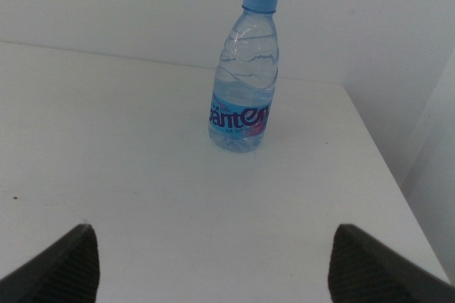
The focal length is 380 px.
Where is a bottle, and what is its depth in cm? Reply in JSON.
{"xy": [246, 72], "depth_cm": 38.4}
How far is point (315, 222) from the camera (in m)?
0.35
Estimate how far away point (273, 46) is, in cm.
38.3
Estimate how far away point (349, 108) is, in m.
0.56
